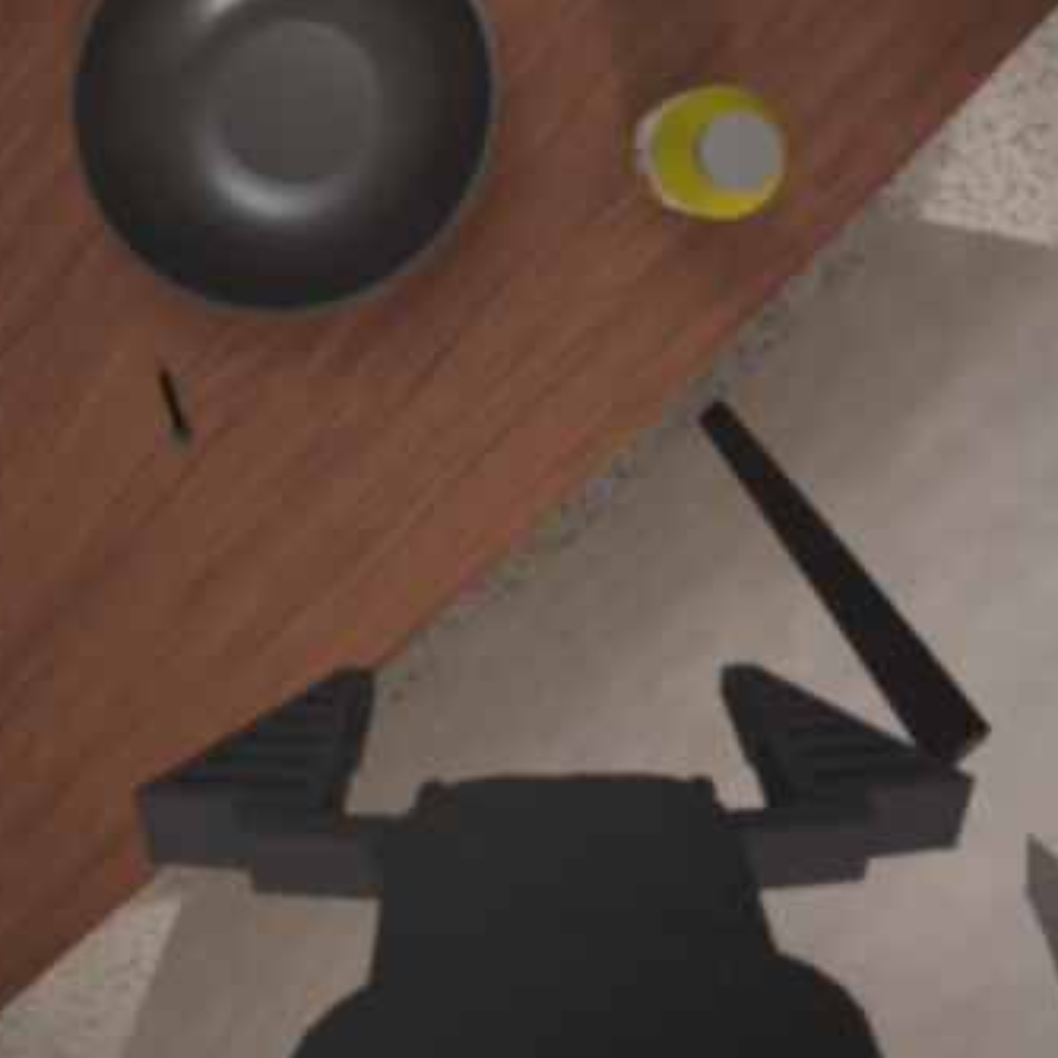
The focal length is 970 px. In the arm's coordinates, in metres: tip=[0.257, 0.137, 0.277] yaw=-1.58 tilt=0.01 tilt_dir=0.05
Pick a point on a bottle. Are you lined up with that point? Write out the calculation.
Bottle: at (711, 153)
Going straight down, the gripper lands at: (521, 350)
Error right in the picture ≈ 0.066 m
Error up in the picture ≈ 0.094 m
Picture right, in the arm's axes = (cos(yaw), sin(yaw)) = (cos(-1.58), sin(-1.58)) = (-0.009, -1.000)
Picture up, in the arm's axes = (-sin(yaw), cos(yaw)) = (1.000, -0.009)
Move = error right × picture right + error up × picture up = 0.066 × (-0.009, -1.000) + 0.094 × (1.000, -0.009) = (0.093, -0.067) m
New position = tip + move = (0.257, 0.137) + (0.093, -0.067) = (0.350, 0.070) m
Distance to move = √(0.093² + (-0.067)²) = 0.115 m
Lined up (within 0.02 m)? 0.115 ≥ 0.02, so no
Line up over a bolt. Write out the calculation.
Bolt: at (175, 410)
Going straight down, the gripper lands at: (521, 350)
Error right in the picture ≈ -0.171 m
Error up in the picture ≈ -0.027 m
Picture right, in the arm's axes = (cos(yaw), sin(yaw)) = (cos(-1.58), sin(-1.58)) = (-0.009, -1.000)
Picture up, in the arm's axes = (-sin(yaw), cos(yaw)) = (1.000, -0.009)
Move = error right × picture right + error up × picture up = -0.171 × (-0.009, -1.000) + (-0.027) × (1.000, -0.009) = (-0.025, 0.171) m
New position = tip + move = (0.257, 0.137) + (-0.025, 0.171) = (0.232, 0.308) m
Distance to move = √((-0.025)² + 0.171²) = 0.173 m
Lined up already (within 0.02 m)? 0.173 ≥ 0.02, so no
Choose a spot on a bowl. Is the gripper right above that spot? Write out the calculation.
Bowl: at (283, 99)
Going straight down, the gripper lands at: (521, 350)
Error right in the picture ≈ -0.109 m
Error up in the picture ≈ 0.121 m
Picture right, in the arm's axes = (cos(yaw), sin(yaw)) = (cos(-1.58), sin(-1.58)) = (-0.009, -1.000)
Picture up, in the arm's axes = (-sin(yaw), cos(yaw)) = (1.000, -0.009)
Move = error right × picture right + error up × picture up = -0.109 × (-0.009, -1.000) + 0.121 × (1.000, -0.009) = (0.122, 0.108) m
New position = tip + move = (0.257, 0.137) + (0.122, 0.108) = (0.379, 0.245) m
Distance to move = √(0.122² + 0.108²) = 0.163 m
Lined up (within 0.02 m)? 0.163 ≥ 0.02, so no
